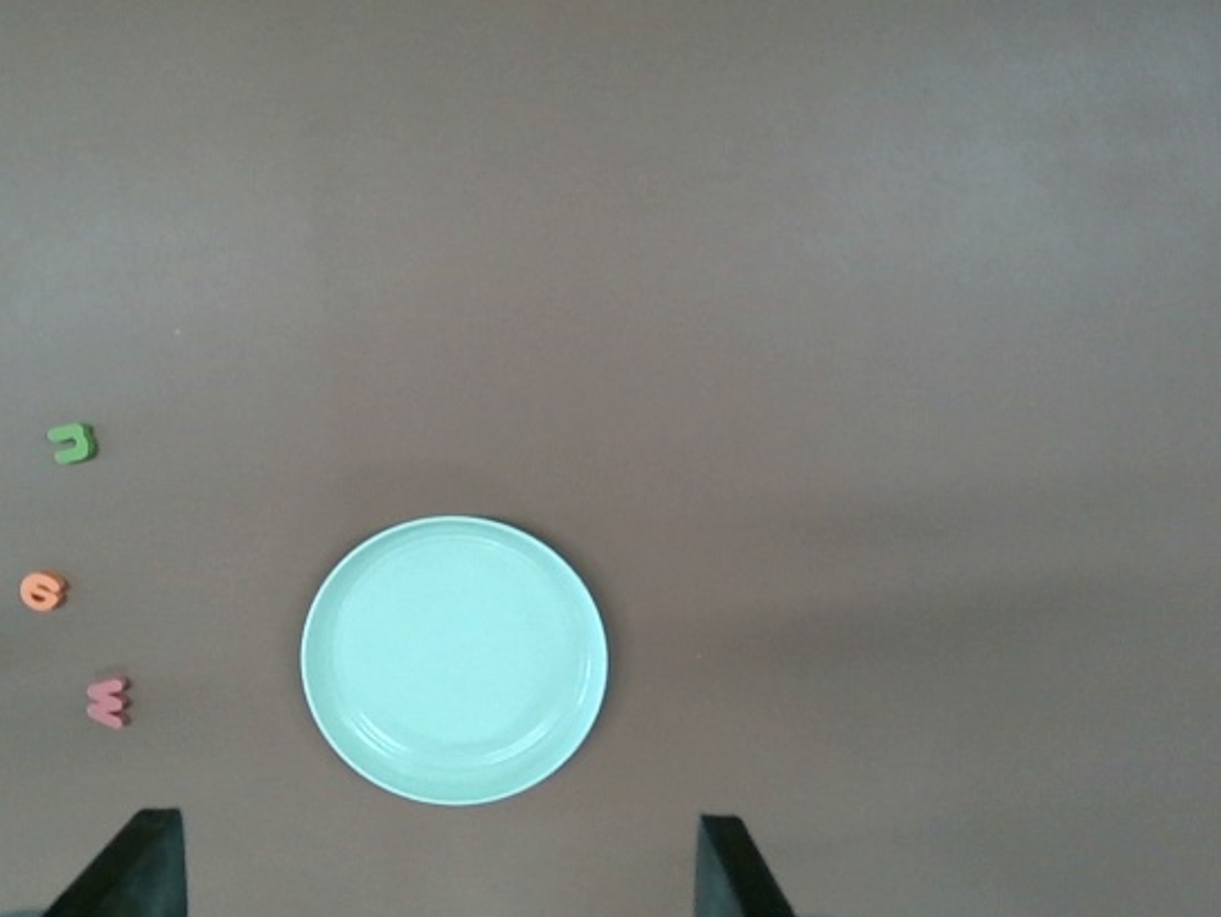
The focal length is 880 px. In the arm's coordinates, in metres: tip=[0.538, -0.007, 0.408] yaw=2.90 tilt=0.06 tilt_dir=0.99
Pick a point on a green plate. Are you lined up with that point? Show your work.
Green plate: pixel (453, 661)
Spot straight below the gripper: (495, 500)
Offset right in the picture ≈ -0.030 m
Offset up in the picture ≈ -0.107 m
Picture right, in the arm's axes = (cos(yaw), sin(yaw)) = (cos(2.90), sin(2.90)) = (-0.971, 0.239)
Picture up, in the arm's axes = (-sin(yaw), cos(yaw)) = (-0.239, -0.971)
Move = offset right × picture right + offset up × picture up = -0.030 × (-0.971, 0.239) + (-0.107) × (-0.239, -0.971) = (0.055, 0.097) m
New position = tip + move = (0.538, -0.007) + (0.055, 0.097) = (0.593, 0.090) m
Distance to move = √(0.055² + 0.097²) = 0.112 m
Lined up (within 0.02 m)? 0.112 ≥ 0.02, so no
